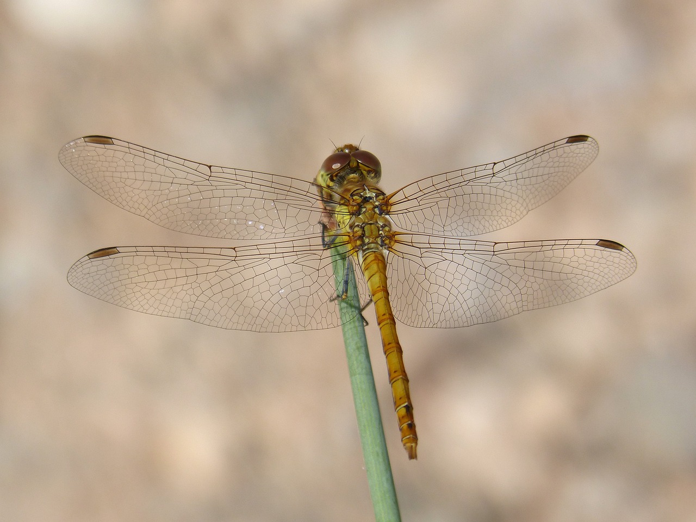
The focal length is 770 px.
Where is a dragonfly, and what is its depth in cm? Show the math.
Pixel: (343, 231)
Edge pixels: (84, 256), (631, 256)
Size in pixels = 631 - 84 = 547 px
Actual size ~ 5.6 cm
Distance from the camera = focal length * actual size / size in pixels = 770 * 5.6 / 547 = 7.9 cm
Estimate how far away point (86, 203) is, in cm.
10.5
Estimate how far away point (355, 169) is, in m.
0.079
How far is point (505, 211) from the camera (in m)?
0.087
